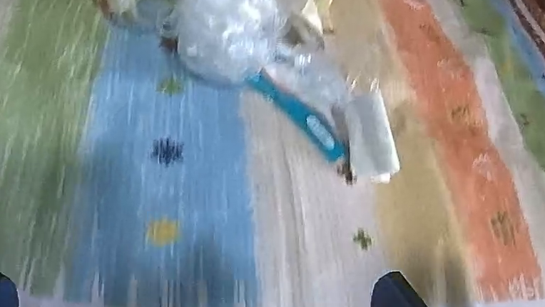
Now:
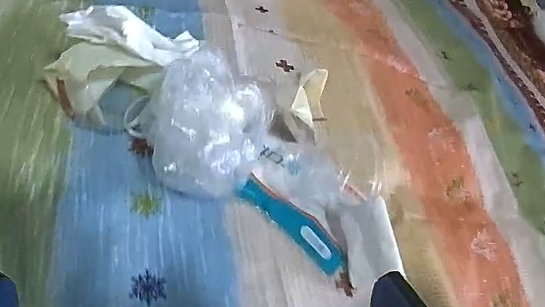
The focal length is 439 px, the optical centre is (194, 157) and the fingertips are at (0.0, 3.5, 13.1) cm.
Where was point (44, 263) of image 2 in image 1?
[78, 126]
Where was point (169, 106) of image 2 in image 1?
[193, 0]
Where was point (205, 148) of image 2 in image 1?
[222, 34]
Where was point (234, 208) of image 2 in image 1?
[248, 96]
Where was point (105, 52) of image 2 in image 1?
out of view
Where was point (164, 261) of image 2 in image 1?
[183, 131]
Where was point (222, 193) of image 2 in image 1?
[237, 79]
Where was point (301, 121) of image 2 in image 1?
[311, 28]
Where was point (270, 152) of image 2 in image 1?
[283, 58]
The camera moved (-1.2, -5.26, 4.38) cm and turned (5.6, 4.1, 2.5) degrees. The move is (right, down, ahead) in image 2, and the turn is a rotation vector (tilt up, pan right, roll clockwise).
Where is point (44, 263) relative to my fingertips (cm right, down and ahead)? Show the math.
Same point in image 1: (78, 126)
Lens distortion: too large to triangulate
Depth ~ 25.1 cm
Right of the camera ~ -9.1 cm
Down from the camera ~ 6.4 cm
From the fingertips = (right, down, depth) - fingertips = (-9.1, 6.4, 25.1) - (0.0, 3.5, 13.1) = (-9.1, 2.9, 12.0) cm
Between the fingers? no
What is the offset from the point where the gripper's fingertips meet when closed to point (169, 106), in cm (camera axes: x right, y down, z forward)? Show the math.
Same point in image 1: (193, 0)
Lens distortion: too large to triangulate
Depth ~ 27.6 cm
Right of the camera = (x - centre x) * depth / focal length = (169 - 194) * 27.6 / 439 = -1.6 cm
Down from the camera = (y - centre y) * depth / focal length = (106 - 157) * 27.6 / 439 = -3.2 cm
From the fingertips = (right, down, depth) - fingertips = (-1.6, -3.2, 27.6) - (0.0, 3.5, 13.1) = (-1.6, -6.7, 14.5) cm
Between the fingers? no
